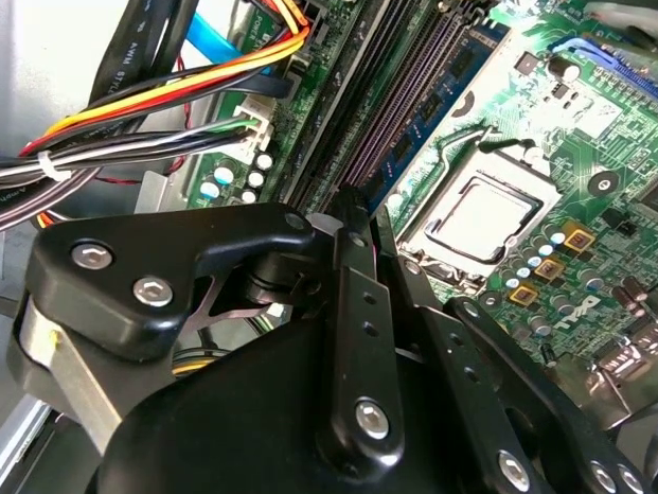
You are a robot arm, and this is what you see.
the spot at pixel column 25, row 177 or the spot at pixel column 640, row 188 in front ... The spot at pixel column 25, row 177.
viewer distance to the spot at pixel column 225, row 345 ... 25.5 cm.
deeper object, the spot at pixel column 329, row 362 vs the spot at pixel column 478, row 43 ... The spot at pixel column 478, row 43.
depth at the spot at pixel column 381, row 327 ... 9.0 cm.
